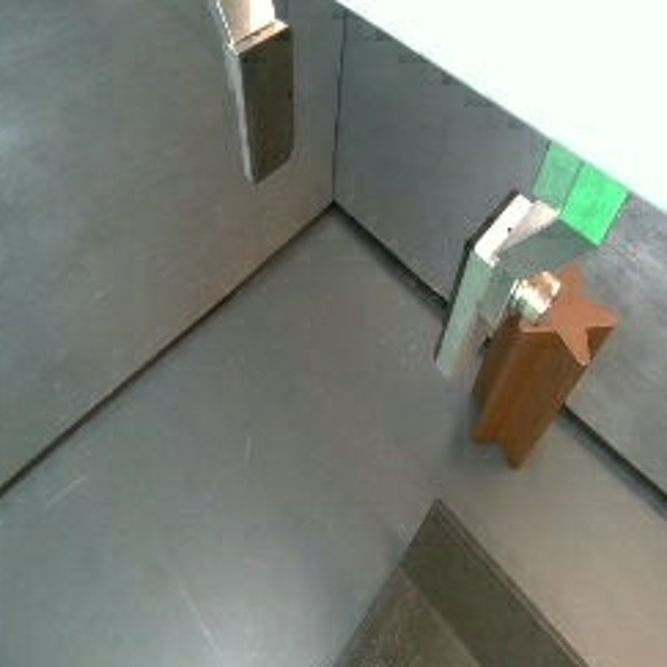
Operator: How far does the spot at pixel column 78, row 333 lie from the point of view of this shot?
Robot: 11.8 inches
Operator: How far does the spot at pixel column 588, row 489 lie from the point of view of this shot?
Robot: 11.7 inches
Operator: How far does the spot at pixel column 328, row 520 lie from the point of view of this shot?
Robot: 11.1 inches
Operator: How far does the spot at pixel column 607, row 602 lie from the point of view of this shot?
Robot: 10.4 inches
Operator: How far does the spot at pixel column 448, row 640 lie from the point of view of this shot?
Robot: 9.7 inches
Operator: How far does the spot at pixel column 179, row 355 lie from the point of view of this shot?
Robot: 13.3 inches
